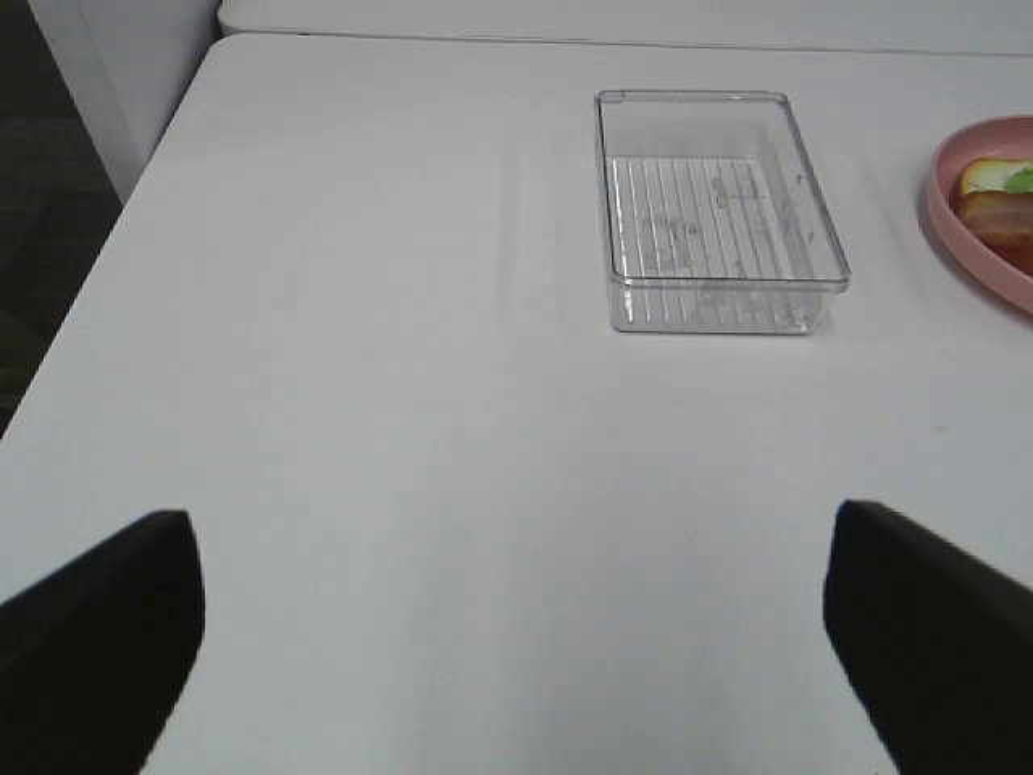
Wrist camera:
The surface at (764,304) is 2.3 cm above the table.
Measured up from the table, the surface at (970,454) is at 0.0 cm.
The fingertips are 24.3 cm off the table.
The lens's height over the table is 35.6 cm.
